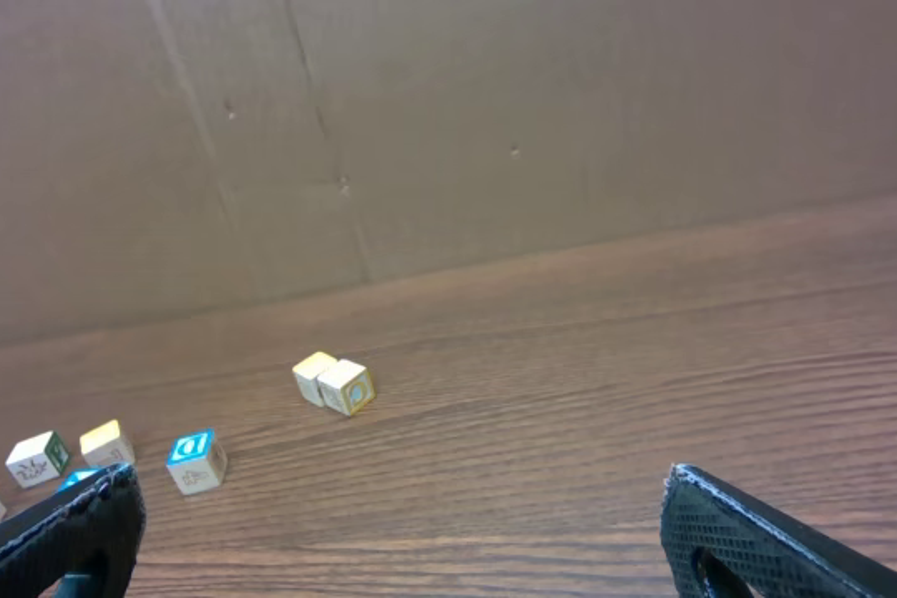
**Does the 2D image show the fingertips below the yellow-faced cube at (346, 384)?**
Yes.

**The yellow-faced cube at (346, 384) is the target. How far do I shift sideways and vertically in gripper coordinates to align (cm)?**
Left 4 cm, down 16 cm.

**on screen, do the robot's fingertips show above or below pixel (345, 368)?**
Below.

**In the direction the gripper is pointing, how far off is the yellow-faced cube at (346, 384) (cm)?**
Approx. 28 cm.

